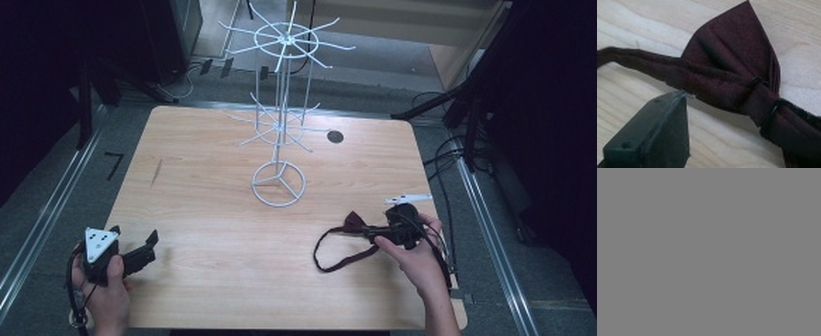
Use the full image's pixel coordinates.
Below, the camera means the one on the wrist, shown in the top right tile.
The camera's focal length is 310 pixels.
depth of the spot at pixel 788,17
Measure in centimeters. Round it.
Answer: 17 centimeters
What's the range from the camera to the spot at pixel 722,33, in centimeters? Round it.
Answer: 15 centimeters
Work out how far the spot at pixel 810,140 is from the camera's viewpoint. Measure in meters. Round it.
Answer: 0.12 meters
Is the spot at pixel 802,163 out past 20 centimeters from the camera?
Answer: No
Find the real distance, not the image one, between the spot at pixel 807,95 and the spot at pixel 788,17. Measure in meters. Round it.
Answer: 0.05 meters
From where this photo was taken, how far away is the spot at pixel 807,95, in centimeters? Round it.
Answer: 15 centimeters
